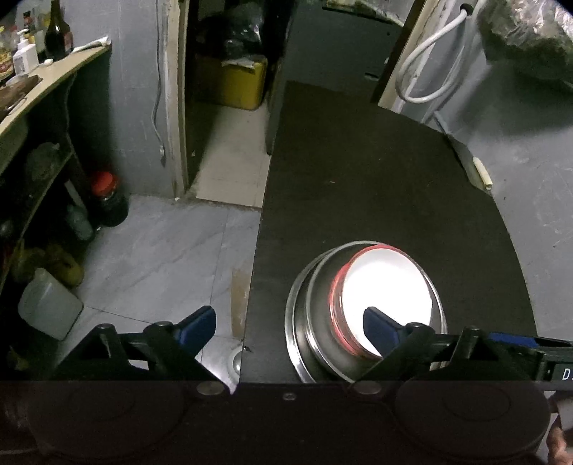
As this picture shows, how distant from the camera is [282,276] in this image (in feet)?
0.73

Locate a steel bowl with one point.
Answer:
(322, 303)

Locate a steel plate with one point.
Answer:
(297, 321)

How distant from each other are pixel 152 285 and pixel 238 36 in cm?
143.6

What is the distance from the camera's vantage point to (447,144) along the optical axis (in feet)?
1.69

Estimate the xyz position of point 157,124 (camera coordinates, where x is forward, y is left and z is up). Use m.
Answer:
(0.795, 0.469, 0.425)

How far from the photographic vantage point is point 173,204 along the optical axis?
108.5 cm

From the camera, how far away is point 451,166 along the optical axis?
0.45m

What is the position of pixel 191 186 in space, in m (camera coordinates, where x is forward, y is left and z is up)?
(1.162, 0.457, 0.265)

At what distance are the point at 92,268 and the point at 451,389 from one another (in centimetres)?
112.5

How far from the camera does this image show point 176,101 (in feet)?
2.41

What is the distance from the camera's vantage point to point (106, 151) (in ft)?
2.79

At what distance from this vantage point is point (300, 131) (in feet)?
1.10

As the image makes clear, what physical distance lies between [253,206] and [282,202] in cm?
95.0

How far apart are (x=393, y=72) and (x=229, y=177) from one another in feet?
2.87

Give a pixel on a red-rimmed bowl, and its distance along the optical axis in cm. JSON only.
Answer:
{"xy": [387, 293], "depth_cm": 16.5}

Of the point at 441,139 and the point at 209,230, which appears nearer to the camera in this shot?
the point at 441,139

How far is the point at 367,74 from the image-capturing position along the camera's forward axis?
3.192 ft

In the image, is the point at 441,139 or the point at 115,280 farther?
the point at 115,280

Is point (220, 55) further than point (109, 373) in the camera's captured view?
Yes
